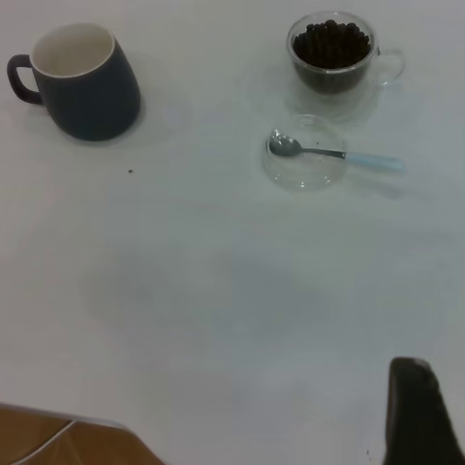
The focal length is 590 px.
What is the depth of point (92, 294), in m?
0.51
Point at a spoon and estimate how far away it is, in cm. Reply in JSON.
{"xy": [284, 145], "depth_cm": 59.2}
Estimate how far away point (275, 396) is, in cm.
46.5
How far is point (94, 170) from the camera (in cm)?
58.3
